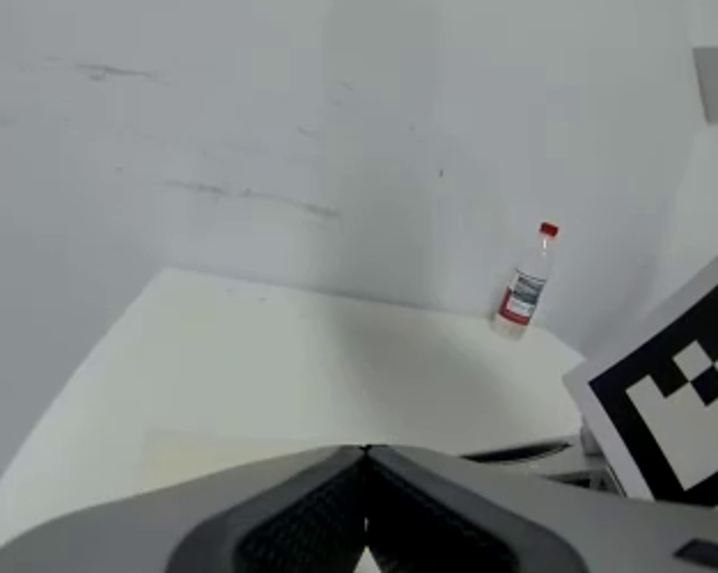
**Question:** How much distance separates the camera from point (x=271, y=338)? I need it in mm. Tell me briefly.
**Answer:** Maybe 430mm.

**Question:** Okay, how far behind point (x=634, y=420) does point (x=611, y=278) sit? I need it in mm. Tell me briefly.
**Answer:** About 716mm further away.

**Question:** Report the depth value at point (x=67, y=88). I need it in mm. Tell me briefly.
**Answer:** The depth is 408mm.

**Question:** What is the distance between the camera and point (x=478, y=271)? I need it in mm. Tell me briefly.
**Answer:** That's 685mm.

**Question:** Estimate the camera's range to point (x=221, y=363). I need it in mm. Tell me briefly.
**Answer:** Estimated at 353mm.

